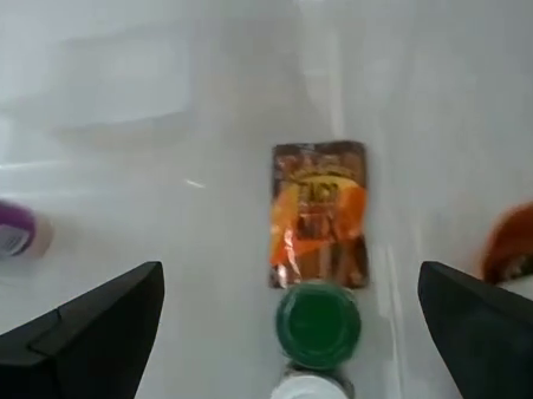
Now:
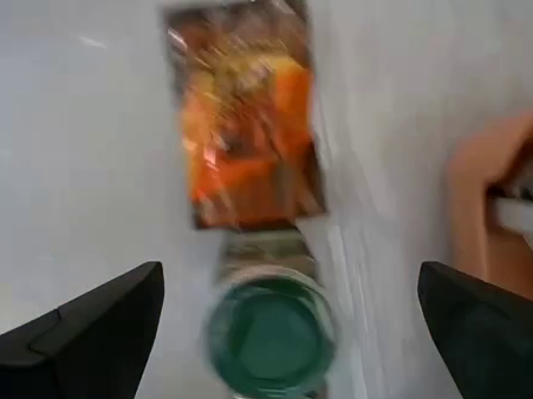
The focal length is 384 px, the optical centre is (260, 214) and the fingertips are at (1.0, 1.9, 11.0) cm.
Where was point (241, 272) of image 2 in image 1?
[296, 288]
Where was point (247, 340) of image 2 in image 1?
[299, 326]
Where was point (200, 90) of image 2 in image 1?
[289, 195]
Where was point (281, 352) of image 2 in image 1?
[323, 335]
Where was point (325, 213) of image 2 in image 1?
[368, 286]
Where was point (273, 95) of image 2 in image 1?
[338, 201]
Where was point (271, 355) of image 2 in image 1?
[315, 337]
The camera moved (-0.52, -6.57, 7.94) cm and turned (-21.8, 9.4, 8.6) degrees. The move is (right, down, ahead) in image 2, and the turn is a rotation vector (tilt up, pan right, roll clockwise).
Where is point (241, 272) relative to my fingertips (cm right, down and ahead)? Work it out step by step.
Same point in image 1: (296, 288)
Lens distortion: small
Without the rotation = (296, 288) rotated by (21.8, -9.4, -8.6) degrees = (232, 139)
Parallax in y = 139 - 272 = -133 px
Pixels from centre = 139 - 214 = -75 px
Depth = (focal length * move down - pixels from centre * move ahead) / parallax = (384 * (-6.57) - (-75) * 7.94) / (-133) = (-2522.88 - (-595.5)) / (-133) = -1927.38 / (-133) = 14.5 cm
Right of the camera = (x - centre x) * depth / focal length = (241 - 260) * 14.5 / 384 = -0.7 cm
Down from the camera = (y - centre y) * depth / focal length = (272 - 214) * 14.5 / 384 = 2.2 cm
Offset = (right, down, depth) - fingertips = (-0.7, 2.2, 14.5) - (1.0, 1.9, 11.0) = (-1.7, 0.3, 3.5) cm
Between the fingers? no
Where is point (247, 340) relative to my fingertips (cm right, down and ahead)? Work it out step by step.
Same point in image 1: (299, 326)
Lens distortion: small
Without the rotation = (299, 326) rotated by (21.8, -9.4, -8.6) degrees = (240, 175)
Parallax in y = 175 - 340 = -165 px
Pixels from centre = 175 - 214 = -39 px
Depth = (focal length * move down - pixels from centre * move ahead) / parallax = (384 * (-6.57) - (-39) * 7.94) / (-165) = (-2522.88 - (-309.66)) / (-165) = -2213.22 / (-165) = 13.4 cm
Right of the camera = (x - centre x) * depth / focal length = (247 - 260) * 13.4 / 384 = -0.5 cm
Down from the camera = (y - centre y) * depth / focal length = (340 - 214) * 13.4 / 384 = 4.4 cm
Offset = (right, down, depth) - fingertips = (-0.5, 4.4, 13.4) - (1.0, 1.9, 11.0) = (-1.5, 2.5, 2.4) cm
Between the fingers? no
